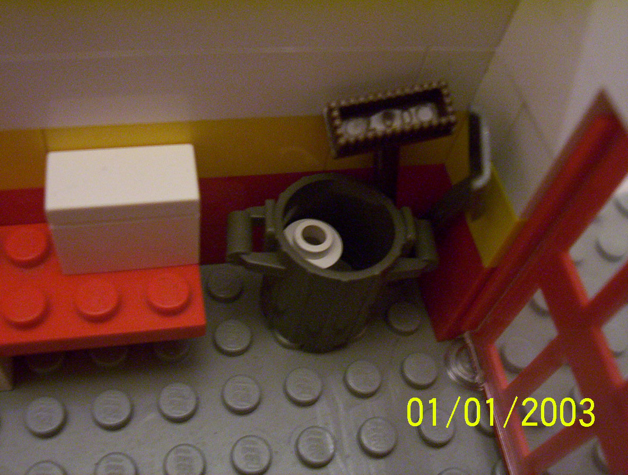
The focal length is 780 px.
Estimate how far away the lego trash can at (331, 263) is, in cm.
10.0
